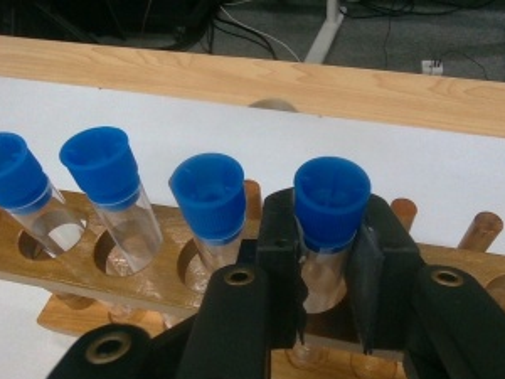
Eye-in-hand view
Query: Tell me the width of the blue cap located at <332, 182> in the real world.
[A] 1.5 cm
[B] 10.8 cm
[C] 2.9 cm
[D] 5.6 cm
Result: [A] 1.5 cm
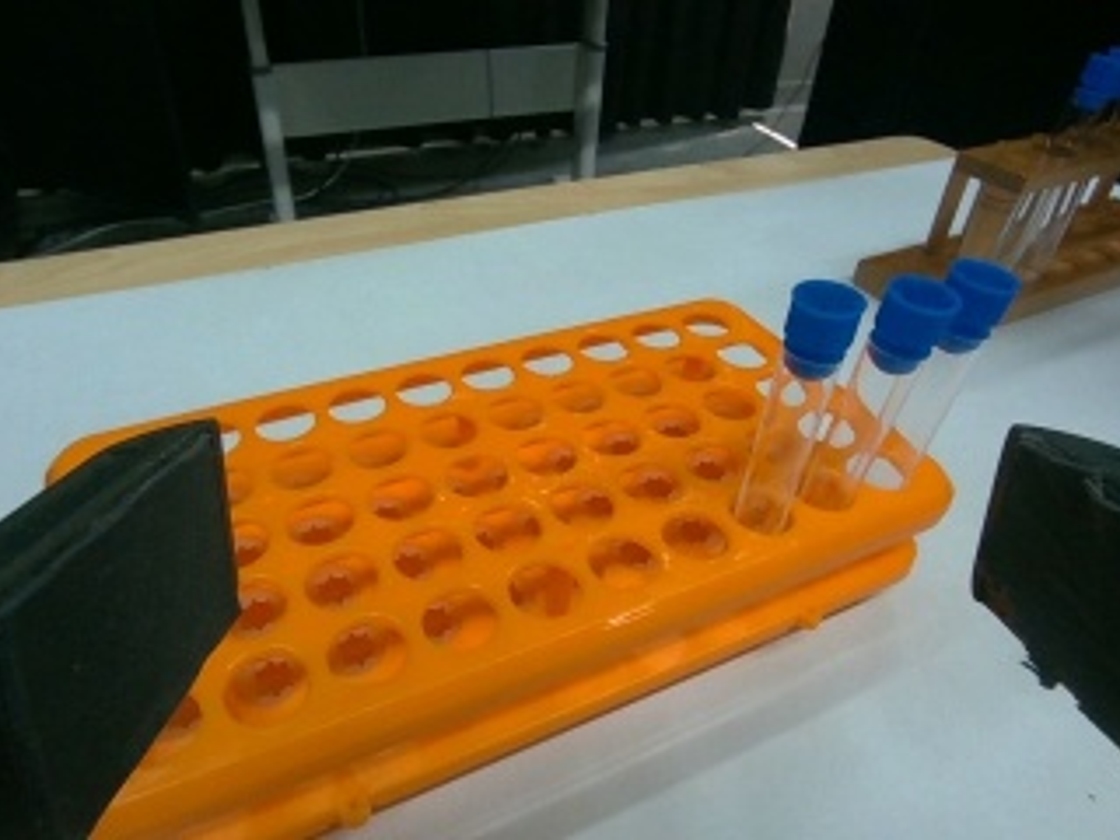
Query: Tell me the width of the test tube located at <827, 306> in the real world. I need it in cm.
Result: 1.4 cm
